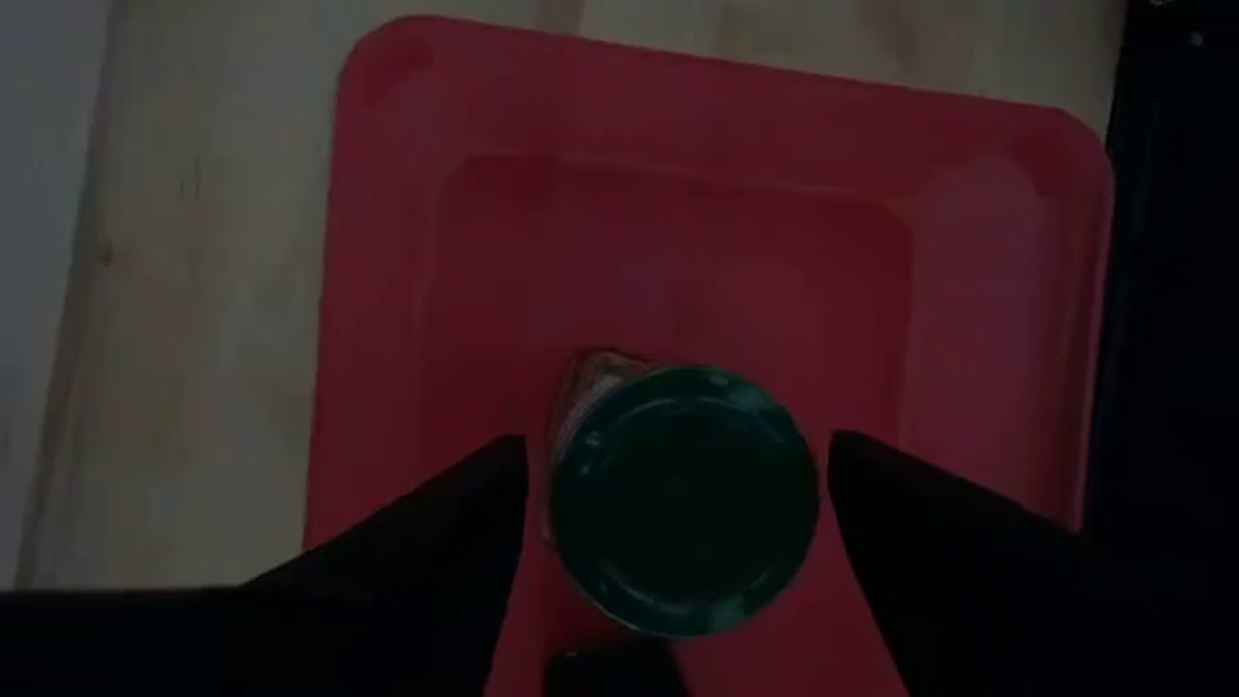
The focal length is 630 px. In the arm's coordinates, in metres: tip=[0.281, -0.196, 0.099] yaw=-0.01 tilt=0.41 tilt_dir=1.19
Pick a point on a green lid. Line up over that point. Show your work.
Green lid: at (686, 473)
Spot straight below the gripper: (682, 463)
Offset right in the image ≈ -0.002 m
Offset up in the image ≈ 0.000 m
Image right, in the arm's axes = (cos(yaw), sin(yaw)) = (cos(-0.01), sin(-0.01)) = (1.000, -0.010)
Image up, in the arm's axes = (-sin(yaw), cos(yaw)) = (0.010, 1.000)
Move = offset right * image right + offset up * image up = -0.002 * (1.000, -0.010) + 0.000 * (0.010, 1.000) = (-0.002, 0.000) m
Goal = tip + move = (0.281, -0.196) + (-0.002, 0.000) = (0.279, -0.196) m
Distance to move = sqrt((-0.002)^2 + 0.000^2) = 0.002 m
Lined up before the move (within 0.02 m)? 0.002 < 0.02, so yes
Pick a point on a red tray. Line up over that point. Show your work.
Red tray: at (823, 233)
Spot straight below the gripper: (682, 463)
Offset right in the image ≈ 0.076 m
Offset up in the image ≈ 0.066 m
Image right, in the arm's axes = (cos(yaw), sin(yaw)) = (cos(-0.01), sin(-0.01)) = (1.000, -0.010)
Image up, in the arm's axes = (-sin(yaw), cos(yaw)) = (0.010, 1.000)
Move = offset right * image right + offset up * image up = 0.076 * (1.000, -0.010) + 0.066 * (0.010, 1.000) = (0.077, 0.065) m
Goal = tip + move = (0.281, -0.196) + (0.077, 0.065) = (0.358, -0.131) m
Distance to move = sqrt(0.077^2 + 0.065^2) = 0.101 m
Lined up before the move (within 0.02 m)? 0.101 >= 0.02, so no
